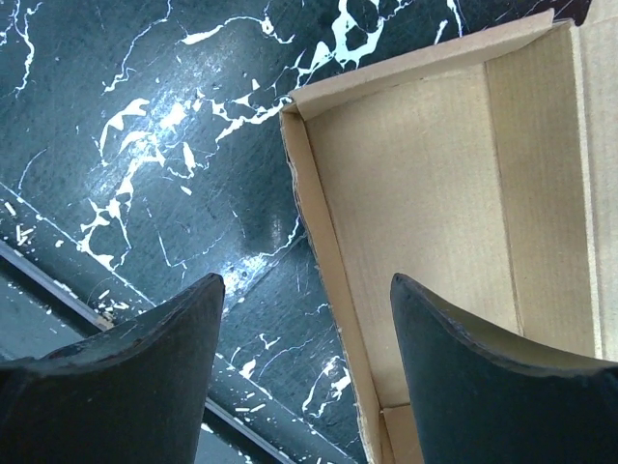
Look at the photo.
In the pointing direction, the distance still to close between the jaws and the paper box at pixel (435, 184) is 2.3in.
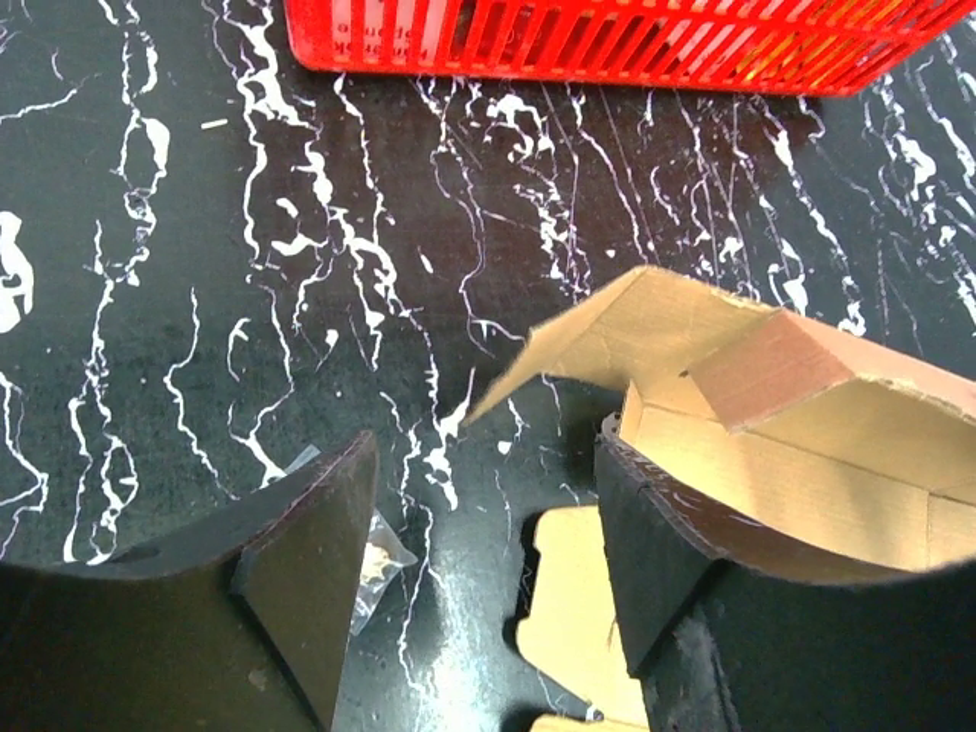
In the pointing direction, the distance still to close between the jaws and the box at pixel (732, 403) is 1.7in.
